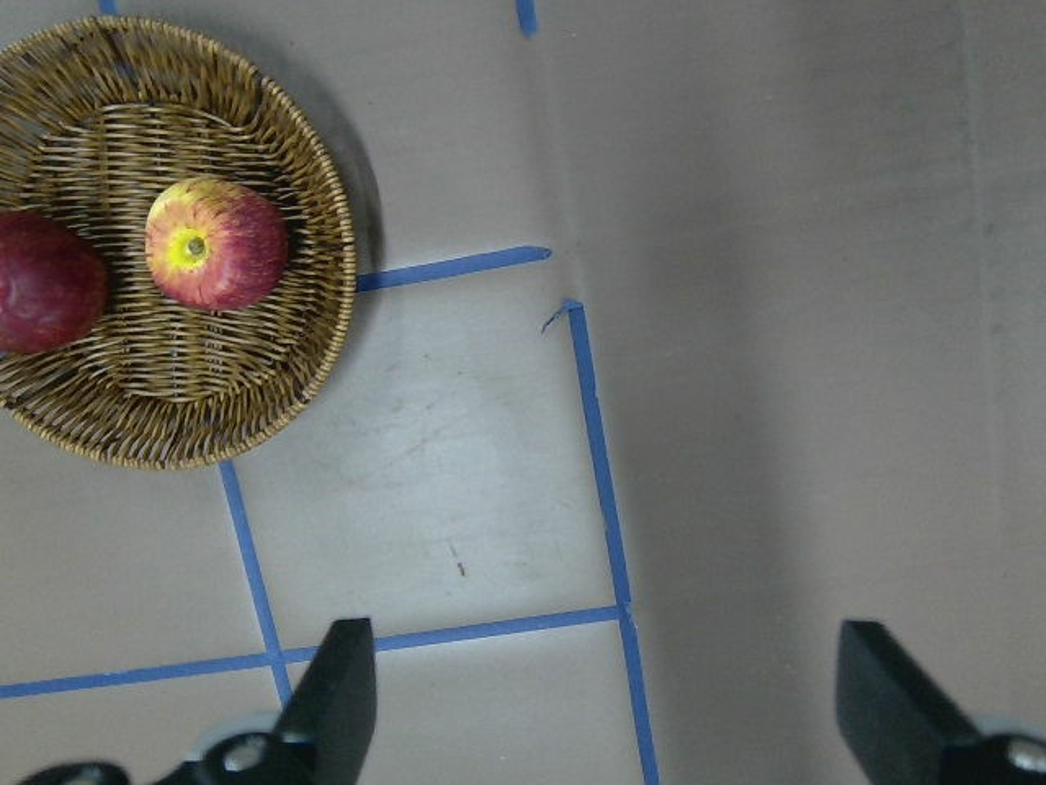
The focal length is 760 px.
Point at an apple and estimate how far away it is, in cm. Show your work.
Position in the image: (216, 236)
Opposite edges: (216, 179), (216, 309)
Size in pixels = 309 - 179 = 130 px
True size ≈ 6.8 cm
Distance = focal length * true size / size in pixels = 760 * 6.8 / 130 = 39.8 cm
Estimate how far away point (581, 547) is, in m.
0.491
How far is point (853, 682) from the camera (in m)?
0.132
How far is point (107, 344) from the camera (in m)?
0.465
